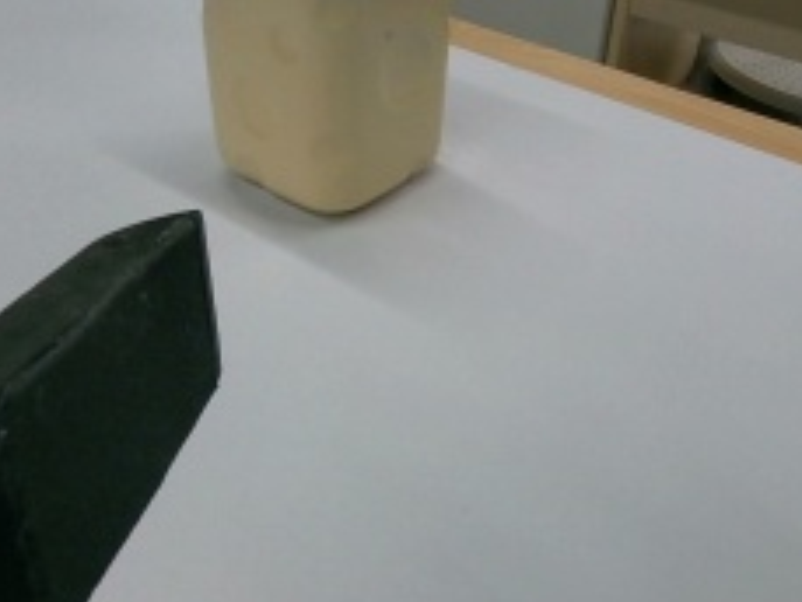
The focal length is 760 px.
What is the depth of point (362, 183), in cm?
31.2
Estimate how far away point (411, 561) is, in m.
0.192
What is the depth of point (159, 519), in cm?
19.6
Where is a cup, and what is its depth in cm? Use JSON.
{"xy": [323, 29], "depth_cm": 27.0}
